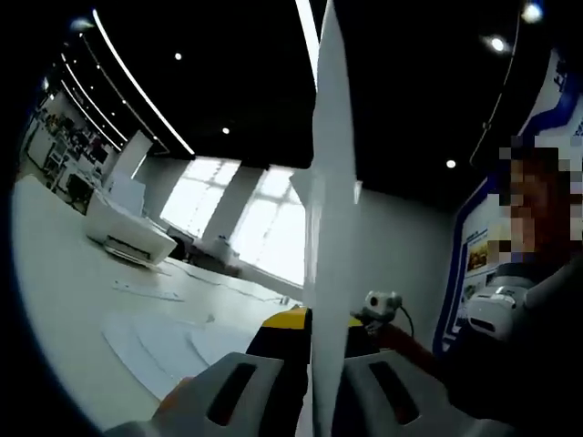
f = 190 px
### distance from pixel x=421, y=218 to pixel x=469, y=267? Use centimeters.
116 centimeters

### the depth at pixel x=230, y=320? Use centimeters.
53 centimeters

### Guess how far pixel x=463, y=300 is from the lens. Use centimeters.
131 centimeters

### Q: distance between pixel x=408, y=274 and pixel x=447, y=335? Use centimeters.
99 centimeters

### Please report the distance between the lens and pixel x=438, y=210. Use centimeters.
243 centimeters

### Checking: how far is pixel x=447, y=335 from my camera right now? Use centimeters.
136 centimeters

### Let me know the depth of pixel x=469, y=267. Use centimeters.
141 centimeters

